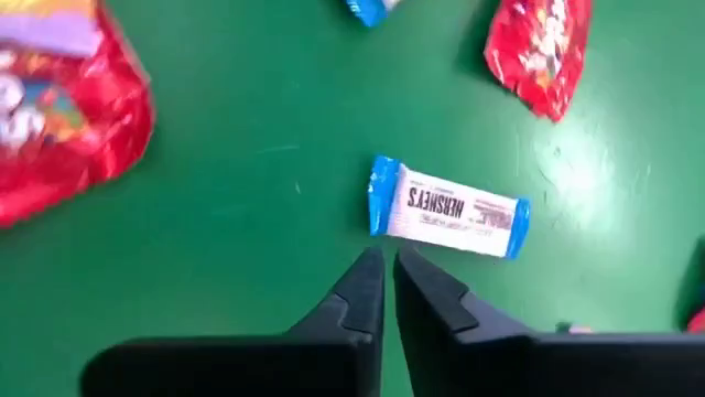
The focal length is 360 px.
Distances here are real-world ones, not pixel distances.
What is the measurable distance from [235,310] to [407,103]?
0.11m

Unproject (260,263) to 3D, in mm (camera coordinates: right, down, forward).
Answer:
(-39, 24, 140)

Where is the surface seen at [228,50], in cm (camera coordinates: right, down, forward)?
(-4.7, -5.4, 12.7)

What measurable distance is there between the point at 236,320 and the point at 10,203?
78mm

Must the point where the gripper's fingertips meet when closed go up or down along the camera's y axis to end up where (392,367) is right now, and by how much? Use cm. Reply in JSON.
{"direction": "down", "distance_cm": 6.1}

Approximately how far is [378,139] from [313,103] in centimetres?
3.2

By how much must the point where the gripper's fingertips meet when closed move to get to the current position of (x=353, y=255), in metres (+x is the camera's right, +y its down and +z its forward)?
(-0.014, 0.005, 0.047)

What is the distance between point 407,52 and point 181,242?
0.12 meters

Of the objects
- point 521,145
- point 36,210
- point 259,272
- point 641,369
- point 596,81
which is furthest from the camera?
point 596,81

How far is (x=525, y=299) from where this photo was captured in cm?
20.7

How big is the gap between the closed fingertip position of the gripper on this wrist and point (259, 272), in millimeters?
59

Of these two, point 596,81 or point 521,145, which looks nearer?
point 521,145

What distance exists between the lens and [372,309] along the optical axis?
6.6 cm

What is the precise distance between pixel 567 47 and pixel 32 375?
0.874ft

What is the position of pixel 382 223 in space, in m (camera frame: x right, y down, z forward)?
(0.010, 0.010, 0.154)

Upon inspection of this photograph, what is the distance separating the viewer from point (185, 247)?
0.419 ft

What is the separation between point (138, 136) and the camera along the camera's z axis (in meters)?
0.12

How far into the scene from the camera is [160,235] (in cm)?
12.4

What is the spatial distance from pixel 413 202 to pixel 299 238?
0.05 meters

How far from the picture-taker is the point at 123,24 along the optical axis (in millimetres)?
114

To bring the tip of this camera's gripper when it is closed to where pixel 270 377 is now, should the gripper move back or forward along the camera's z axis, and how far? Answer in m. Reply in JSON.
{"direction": "back", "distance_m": 0.074}

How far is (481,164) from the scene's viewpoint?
0.18 m

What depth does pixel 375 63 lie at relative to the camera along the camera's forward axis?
0.500 ft

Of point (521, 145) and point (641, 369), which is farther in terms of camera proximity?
point (521, 145)

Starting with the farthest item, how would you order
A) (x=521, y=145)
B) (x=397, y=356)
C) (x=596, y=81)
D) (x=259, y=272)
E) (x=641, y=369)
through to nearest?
1. (x=596, y=81)
2. (x=521, y=145)
3. (x=397, y=356)
4. (x=259, y=272)
5. (x=641, y=369)

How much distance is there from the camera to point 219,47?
4.97 inches

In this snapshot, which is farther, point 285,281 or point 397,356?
point 397,356
